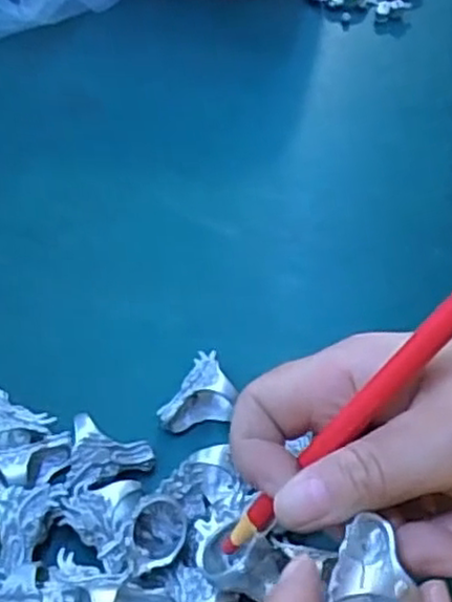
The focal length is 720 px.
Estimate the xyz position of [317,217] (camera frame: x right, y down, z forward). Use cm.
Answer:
(5.4, -4.9, 42.0)

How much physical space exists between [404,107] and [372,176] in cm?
7.5

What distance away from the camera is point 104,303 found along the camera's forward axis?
1.273 feet

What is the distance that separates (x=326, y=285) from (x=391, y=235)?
0.053m

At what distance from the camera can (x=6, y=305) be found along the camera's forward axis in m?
0.386

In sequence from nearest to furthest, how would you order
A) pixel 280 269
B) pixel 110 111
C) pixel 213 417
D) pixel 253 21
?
pixel 213 417 → pixel 280 269 → pixel 110 111 → pixel 253 21

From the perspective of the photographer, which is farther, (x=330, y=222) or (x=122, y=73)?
(x=122, y=73)

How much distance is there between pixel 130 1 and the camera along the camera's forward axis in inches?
22.42

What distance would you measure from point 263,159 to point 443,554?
299mm

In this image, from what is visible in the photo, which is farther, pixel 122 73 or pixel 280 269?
pixel 122 73

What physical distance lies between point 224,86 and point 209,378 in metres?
0.254

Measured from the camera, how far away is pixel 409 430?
0.685ft

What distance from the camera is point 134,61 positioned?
524 millimetres

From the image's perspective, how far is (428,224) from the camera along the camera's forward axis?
416 millimetres

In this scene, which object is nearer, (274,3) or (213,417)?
(213,417)

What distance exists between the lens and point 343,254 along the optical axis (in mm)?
405

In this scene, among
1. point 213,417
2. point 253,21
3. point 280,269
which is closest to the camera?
point 213,417

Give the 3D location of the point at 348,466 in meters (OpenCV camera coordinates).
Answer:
(0.036, 0.048, 0.211)

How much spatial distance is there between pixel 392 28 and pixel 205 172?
0.653 ft

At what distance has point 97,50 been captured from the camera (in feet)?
1.733

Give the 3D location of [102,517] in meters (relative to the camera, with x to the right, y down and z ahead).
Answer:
(-0.049, 0.086, 0.291)

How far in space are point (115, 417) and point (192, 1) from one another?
0.368 meters

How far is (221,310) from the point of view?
15.04 inches
